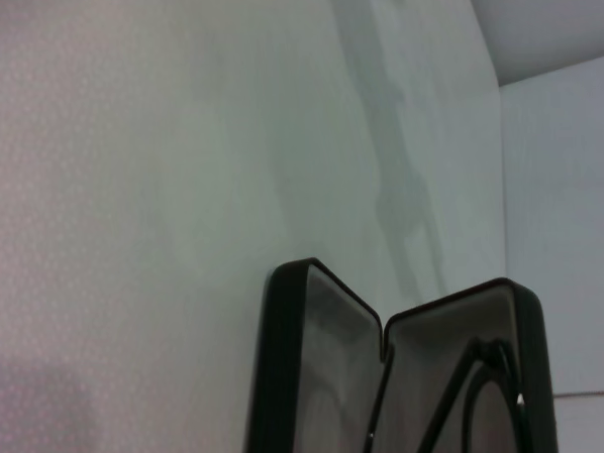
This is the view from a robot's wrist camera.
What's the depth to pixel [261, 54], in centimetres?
Somewhere near 21.2 centimetres.
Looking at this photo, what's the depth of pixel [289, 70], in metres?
It's roughly 0.230 metres from the lens.
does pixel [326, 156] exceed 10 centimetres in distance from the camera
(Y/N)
Y.
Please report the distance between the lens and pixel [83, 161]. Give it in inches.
The camera is 5.3 inches from pixel [83, 161].
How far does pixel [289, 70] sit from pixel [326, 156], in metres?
About 0.039 metres.
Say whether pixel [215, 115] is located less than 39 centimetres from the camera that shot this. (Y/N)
Y.
